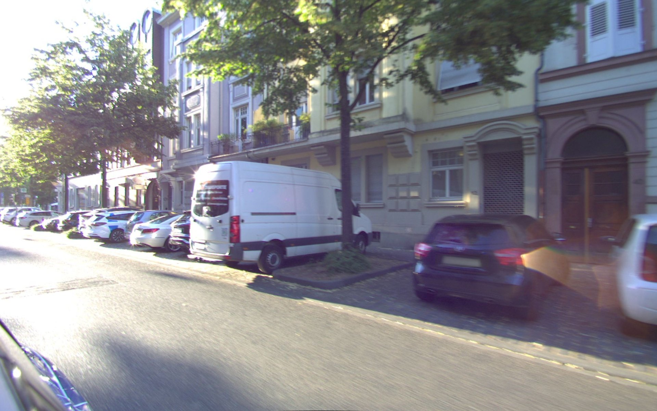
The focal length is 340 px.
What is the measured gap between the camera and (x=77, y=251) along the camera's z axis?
532 inches

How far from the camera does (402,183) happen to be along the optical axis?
1276 centimetres

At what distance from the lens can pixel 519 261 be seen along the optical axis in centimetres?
449

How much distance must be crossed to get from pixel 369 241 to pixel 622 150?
23.5 feet

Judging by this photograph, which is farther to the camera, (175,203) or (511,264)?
(175,203)

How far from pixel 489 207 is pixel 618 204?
3190mm

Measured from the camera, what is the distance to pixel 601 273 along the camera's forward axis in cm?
801

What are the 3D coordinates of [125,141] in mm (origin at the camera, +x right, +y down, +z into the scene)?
(-12352, -3827, 21335)

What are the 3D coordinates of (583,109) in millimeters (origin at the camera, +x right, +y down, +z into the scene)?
(7040, -2499, 9228)

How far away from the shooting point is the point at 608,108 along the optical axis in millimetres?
8872

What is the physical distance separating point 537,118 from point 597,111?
4.56 feet

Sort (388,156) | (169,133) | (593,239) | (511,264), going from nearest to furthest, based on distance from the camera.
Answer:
(511,264)
(593,239)
(388,156)
(169,133)

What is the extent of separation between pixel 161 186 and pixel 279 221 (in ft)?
69.7

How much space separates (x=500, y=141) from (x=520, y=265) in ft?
23.6

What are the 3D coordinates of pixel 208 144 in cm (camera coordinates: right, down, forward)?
(-691, -351, 2050)

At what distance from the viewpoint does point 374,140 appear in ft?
44.1

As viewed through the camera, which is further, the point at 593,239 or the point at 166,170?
the point at 166,170

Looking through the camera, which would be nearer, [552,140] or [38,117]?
[552,140]

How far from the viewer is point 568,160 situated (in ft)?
31.5

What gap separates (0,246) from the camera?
14922mm

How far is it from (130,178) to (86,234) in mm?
16690

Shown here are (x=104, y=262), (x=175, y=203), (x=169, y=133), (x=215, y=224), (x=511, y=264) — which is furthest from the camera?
(x=175, y=203)

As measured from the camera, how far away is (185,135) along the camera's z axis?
22.7 m
